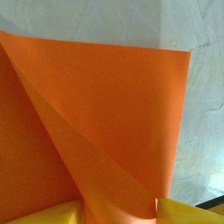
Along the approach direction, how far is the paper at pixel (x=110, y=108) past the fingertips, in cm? 1.6 cm
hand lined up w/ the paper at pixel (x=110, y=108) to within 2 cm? No
